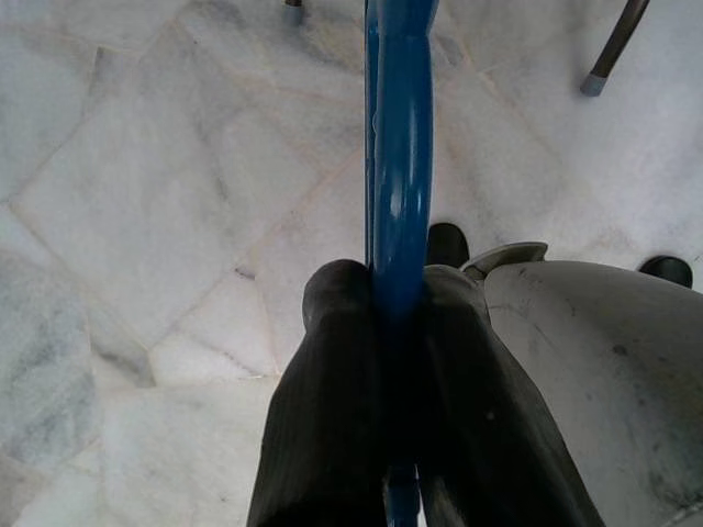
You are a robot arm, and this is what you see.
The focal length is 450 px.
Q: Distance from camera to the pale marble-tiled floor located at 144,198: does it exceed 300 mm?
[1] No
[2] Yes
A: [2] Yes
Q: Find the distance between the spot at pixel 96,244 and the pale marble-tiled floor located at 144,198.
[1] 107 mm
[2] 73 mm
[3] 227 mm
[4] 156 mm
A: [1] 107 mm
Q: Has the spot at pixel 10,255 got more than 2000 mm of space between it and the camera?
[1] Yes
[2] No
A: [2] No
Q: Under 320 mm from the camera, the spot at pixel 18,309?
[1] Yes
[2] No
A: [2] No
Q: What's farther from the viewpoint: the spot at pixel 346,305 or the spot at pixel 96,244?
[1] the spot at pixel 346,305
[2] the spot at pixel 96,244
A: [2] the spot at pixel 96,244
